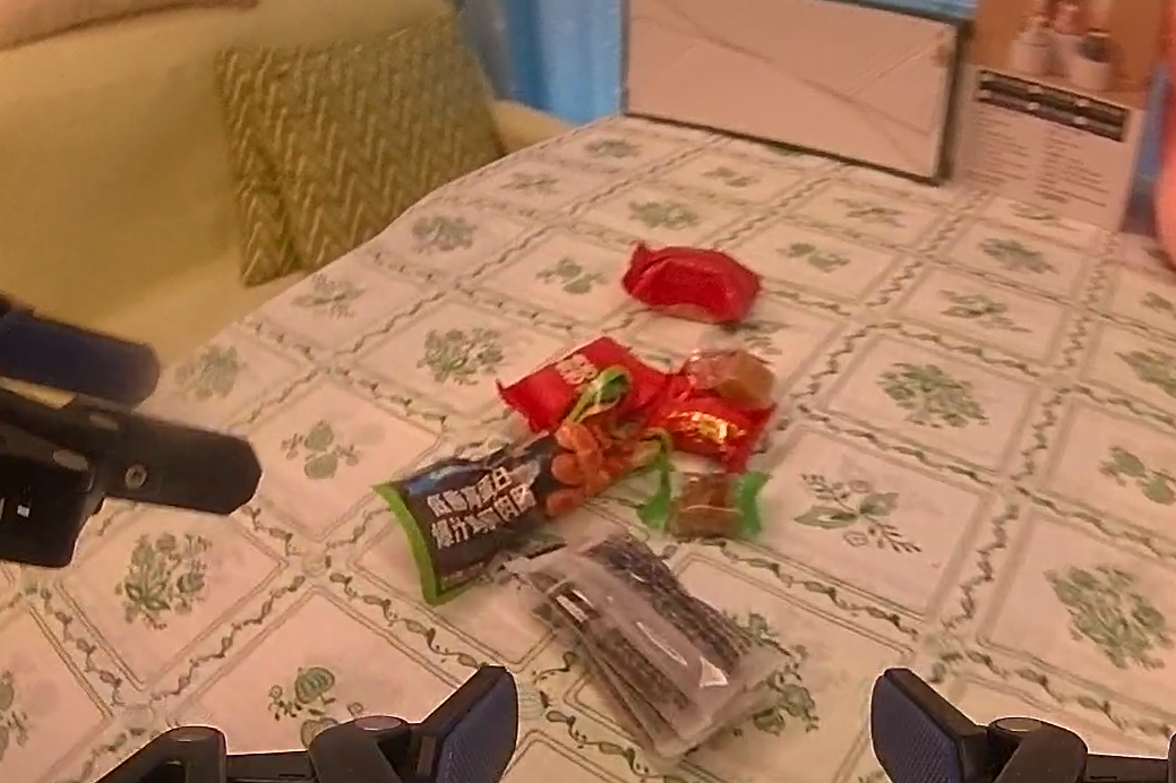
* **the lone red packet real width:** 0.036 metres
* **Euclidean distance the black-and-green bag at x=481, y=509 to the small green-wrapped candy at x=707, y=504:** 0.078 metres
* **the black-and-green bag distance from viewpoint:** 0.284 metres
